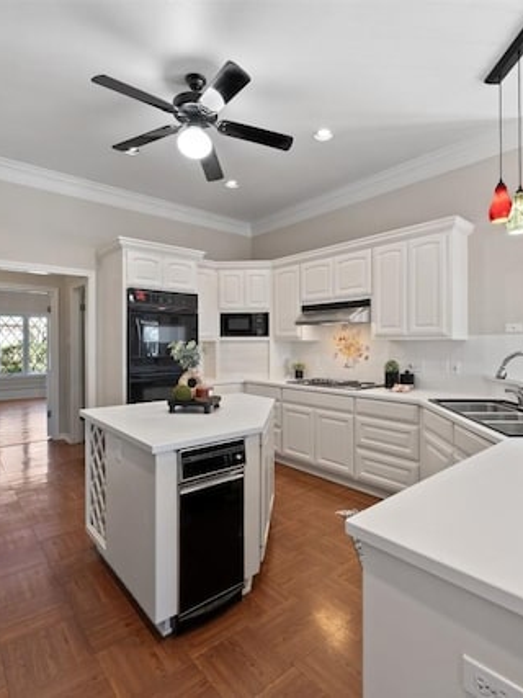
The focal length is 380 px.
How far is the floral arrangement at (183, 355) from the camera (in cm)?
232.4
